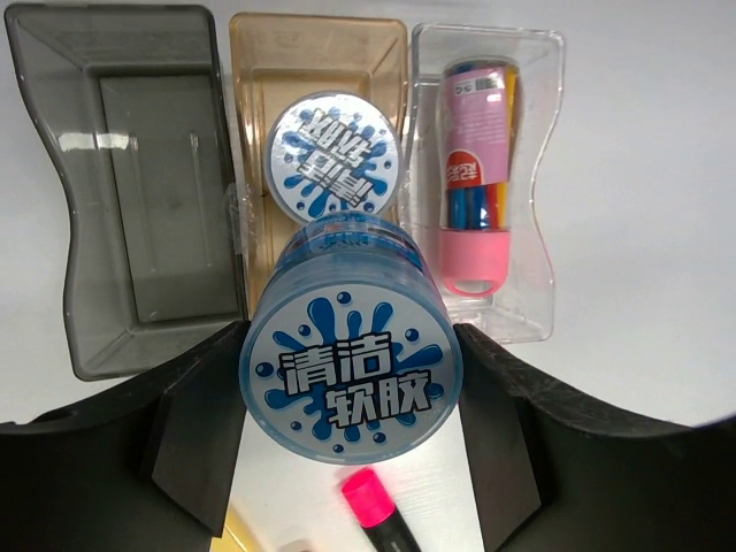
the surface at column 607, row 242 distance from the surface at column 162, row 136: 0.301 m.
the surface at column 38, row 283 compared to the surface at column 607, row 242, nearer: The surface at column 38, row 283.
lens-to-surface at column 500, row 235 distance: 0.257 m.
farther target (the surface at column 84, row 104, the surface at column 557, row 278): The surface at column 557, row 278.
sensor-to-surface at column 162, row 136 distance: 0.254 m.
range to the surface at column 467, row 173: 0.251 m.
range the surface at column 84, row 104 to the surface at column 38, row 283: 0.103 m.
